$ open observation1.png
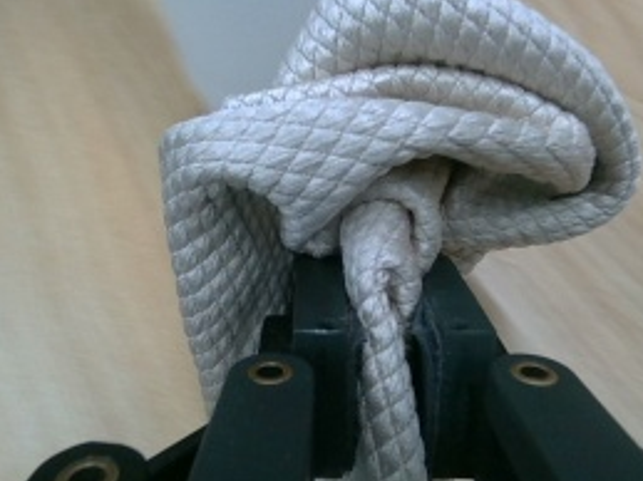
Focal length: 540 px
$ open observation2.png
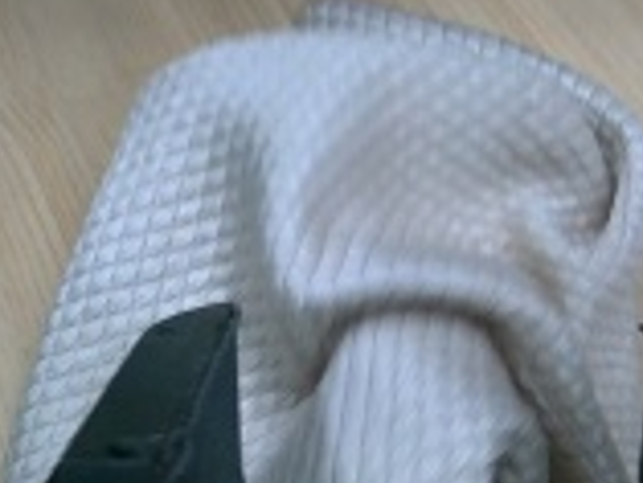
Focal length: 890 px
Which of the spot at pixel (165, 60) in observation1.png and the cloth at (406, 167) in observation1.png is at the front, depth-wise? The cloth at (406, 167) in observation1.png.
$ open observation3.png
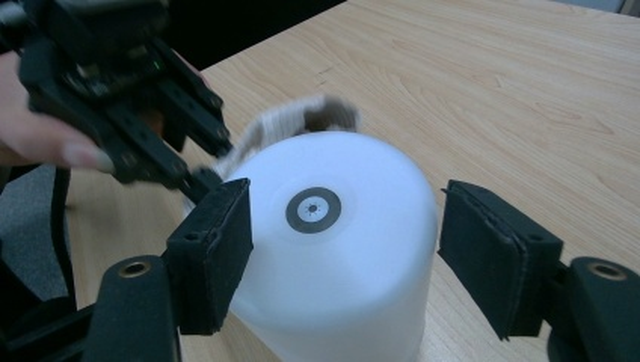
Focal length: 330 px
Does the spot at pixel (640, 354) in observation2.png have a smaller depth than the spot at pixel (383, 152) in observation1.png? No.
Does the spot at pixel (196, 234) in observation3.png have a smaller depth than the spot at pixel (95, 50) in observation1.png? Yes.
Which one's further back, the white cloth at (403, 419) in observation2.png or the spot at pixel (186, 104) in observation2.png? The spot at pixel (186, 104) in observation2.png.
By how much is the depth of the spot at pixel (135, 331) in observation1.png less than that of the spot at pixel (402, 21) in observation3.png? 29.4 cm.
